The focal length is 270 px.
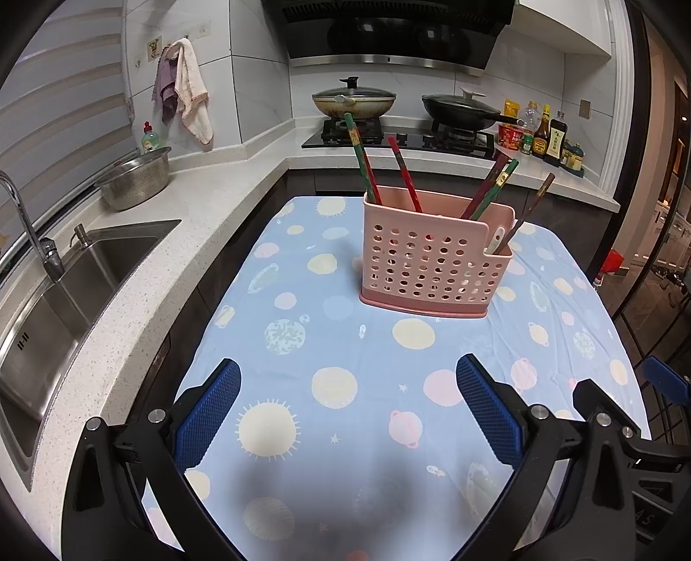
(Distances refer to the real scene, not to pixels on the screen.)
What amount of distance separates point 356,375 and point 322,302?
11.6 cm

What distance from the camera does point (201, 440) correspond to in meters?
0.069

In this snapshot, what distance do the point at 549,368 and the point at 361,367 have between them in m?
0.253

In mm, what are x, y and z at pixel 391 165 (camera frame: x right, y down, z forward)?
(131, -329, 706)

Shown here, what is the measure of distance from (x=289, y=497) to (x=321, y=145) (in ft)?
2.881

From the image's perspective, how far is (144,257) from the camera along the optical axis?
0.353 meters

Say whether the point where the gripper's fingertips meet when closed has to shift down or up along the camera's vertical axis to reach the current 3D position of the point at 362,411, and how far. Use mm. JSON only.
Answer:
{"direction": "down", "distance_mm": 98}

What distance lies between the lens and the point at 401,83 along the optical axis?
38.10 inches

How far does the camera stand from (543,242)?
477 millimetres

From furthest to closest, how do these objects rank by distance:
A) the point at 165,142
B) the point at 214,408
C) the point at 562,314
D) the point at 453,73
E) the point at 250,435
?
the point at 453,73, the point at 165,142, the point at 562,314, the point at 250,435, the point at 214,408

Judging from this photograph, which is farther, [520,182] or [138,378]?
[520,182]

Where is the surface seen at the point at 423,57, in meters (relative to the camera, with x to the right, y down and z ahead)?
(0.334, -0.972, 0.817)

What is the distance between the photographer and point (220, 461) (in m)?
0.197

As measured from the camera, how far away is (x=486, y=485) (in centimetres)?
17.2

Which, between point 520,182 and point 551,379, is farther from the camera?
point 520,182

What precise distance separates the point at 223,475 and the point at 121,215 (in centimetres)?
70.6

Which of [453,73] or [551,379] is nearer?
[551,379]

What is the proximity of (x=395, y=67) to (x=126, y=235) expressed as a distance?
1.233m

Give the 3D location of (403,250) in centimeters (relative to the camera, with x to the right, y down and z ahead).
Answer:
(6.3, -3.3, 28.8)

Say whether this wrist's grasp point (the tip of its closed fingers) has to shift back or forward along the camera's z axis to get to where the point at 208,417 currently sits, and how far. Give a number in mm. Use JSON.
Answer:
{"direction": "back", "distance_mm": 53}

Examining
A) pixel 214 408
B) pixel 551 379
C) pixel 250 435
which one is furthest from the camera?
pixel 551 379

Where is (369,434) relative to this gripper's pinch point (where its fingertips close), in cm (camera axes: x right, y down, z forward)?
(2.2, 11.6, 9.7)

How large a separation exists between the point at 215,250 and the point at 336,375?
0.955ft

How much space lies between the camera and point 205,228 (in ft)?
1.349

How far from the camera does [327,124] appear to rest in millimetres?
849

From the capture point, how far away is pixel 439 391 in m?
0.258

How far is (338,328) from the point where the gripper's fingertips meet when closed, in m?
0.199
